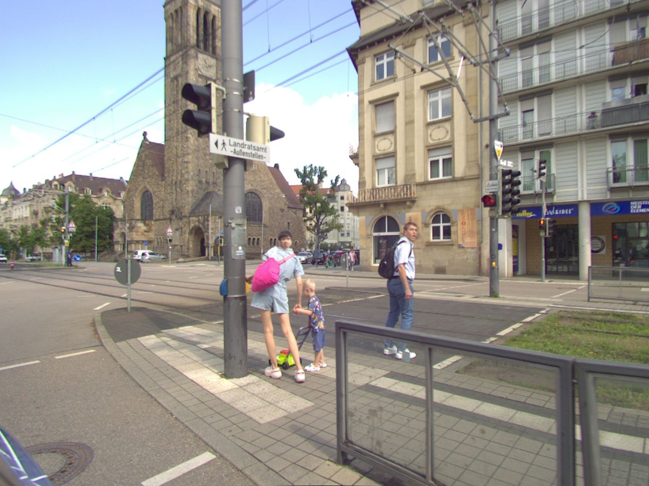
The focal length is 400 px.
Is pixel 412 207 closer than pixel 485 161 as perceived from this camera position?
No

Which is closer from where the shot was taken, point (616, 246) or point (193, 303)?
point (193, 303)

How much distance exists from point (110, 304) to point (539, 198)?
20352 millimetres

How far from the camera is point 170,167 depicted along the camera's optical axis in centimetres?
6561

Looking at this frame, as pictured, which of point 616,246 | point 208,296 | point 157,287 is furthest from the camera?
point 616,246

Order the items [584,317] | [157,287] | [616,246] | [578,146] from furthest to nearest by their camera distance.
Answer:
[616,246] → [578,146] → [157,287] → [584,317]

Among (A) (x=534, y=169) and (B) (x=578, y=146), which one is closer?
(A) (x=534, y=169)

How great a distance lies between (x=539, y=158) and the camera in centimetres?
2132

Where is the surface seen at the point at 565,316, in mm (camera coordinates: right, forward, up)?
(4953, 8301, -1474)

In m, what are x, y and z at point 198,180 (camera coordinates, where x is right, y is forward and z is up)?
(-19.83, 63.82, 9.52)

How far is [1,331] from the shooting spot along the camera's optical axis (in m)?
7.40

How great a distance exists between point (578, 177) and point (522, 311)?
48.2ft

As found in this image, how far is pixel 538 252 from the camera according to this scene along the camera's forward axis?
977 inches

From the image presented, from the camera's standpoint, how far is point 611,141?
1939cm

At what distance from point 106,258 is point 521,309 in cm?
7202

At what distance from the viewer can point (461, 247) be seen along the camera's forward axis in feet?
77.7

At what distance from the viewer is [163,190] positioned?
66.9m

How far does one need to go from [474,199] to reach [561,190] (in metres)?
4.36

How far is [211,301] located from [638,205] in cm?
1976

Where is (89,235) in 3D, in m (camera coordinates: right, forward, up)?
(-43.09, 74.59, 1.38)

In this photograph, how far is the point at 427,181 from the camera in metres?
25.0

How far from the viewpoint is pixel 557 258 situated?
24587 mm

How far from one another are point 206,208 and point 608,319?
2280 inches
